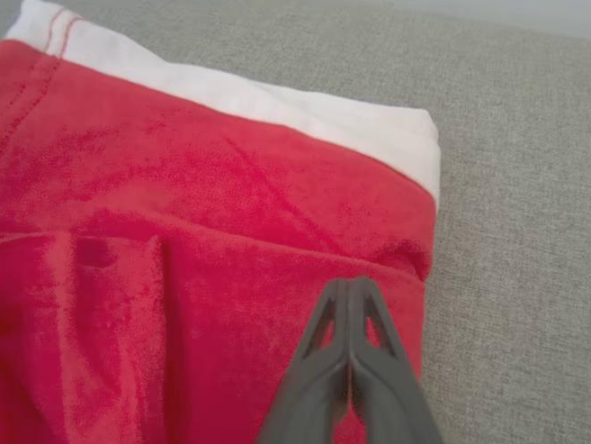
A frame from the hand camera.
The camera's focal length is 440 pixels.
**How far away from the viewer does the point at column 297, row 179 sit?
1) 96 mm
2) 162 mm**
2

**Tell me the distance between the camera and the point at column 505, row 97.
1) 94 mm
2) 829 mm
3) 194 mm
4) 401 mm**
3

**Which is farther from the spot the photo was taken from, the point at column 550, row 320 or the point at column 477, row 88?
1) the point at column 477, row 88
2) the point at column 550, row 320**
1

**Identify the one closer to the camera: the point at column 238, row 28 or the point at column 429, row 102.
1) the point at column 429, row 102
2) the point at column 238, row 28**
1

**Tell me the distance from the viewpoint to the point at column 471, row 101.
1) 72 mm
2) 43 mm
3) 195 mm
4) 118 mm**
3

